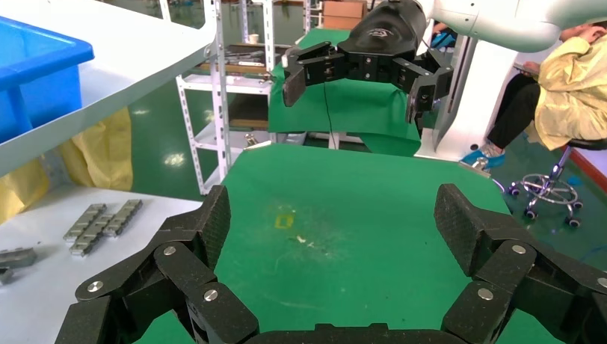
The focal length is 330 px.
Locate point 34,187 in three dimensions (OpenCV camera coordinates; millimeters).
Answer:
(-541, 31, 656)

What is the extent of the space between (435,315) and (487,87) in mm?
1183

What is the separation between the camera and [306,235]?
514mm

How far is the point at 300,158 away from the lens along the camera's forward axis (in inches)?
27.06

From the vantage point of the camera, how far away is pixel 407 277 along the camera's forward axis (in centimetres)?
45.9

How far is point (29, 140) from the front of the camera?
0.248 meters

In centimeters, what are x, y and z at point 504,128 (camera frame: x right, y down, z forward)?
(85.1, -18.5, 135.1)

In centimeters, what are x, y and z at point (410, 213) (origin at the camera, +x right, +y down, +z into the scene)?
(18.8, 7.3, 56.5)

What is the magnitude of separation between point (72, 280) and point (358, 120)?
93.3cm

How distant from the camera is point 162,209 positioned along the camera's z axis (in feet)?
2.232

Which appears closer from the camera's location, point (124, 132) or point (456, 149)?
point (124, 132)

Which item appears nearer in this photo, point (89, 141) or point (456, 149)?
point (89, 141)

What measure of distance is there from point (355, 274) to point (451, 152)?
1.202m

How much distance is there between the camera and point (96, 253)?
0.571 metres

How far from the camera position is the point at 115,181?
734 millimetres

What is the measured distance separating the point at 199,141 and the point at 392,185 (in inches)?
38.82

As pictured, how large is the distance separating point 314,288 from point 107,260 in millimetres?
373

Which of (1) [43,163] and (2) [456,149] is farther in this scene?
(2) [456,149]

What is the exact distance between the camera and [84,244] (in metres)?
0.571

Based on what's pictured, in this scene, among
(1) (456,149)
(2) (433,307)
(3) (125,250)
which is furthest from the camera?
(1) (456,149)

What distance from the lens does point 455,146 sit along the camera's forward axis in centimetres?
145.2

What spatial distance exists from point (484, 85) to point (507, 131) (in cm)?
22.7

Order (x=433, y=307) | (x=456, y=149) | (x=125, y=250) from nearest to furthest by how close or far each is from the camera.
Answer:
(x=433, y=307), (x=125, y=250), (x=456, y=149)
